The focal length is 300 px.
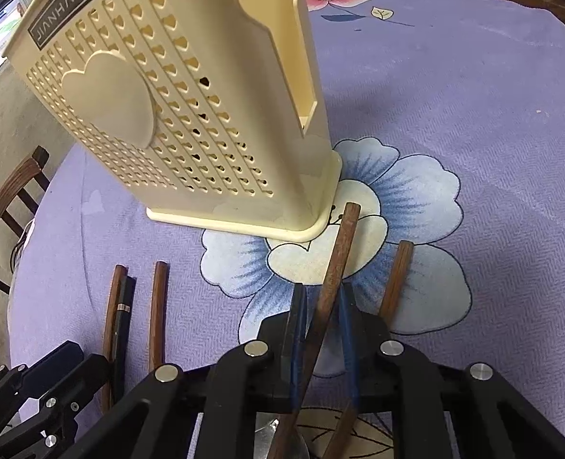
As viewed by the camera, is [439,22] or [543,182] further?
[439,22]

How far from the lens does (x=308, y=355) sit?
11.3 cm

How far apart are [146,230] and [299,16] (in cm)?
16.4

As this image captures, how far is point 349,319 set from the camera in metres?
0.089

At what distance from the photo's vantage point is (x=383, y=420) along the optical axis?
94 millimetres

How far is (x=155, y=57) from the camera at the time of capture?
69 mm

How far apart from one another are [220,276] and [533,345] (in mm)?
155

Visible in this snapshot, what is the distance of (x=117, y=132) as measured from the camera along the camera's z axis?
110 millimetres

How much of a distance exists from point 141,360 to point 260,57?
0.158 meters

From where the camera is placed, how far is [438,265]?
118 mm

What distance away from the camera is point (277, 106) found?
89mm

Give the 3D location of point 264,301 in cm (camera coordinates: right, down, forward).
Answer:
(-0.9, 3.4, 13.9)

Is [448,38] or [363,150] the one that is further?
[448,38]

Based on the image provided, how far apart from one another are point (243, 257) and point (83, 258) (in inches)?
6.05

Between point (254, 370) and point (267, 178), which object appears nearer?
point (254, 370)

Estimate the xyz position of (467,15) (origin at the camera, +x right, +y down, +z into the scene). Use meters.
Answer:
(0.216, -0.261, 0.232)

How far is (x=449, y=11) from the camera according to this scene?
247 mm

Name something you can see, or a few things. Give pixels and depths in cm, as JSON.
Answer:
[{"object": "brown chopstick", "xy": [335, 270], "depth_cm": 12.6}]
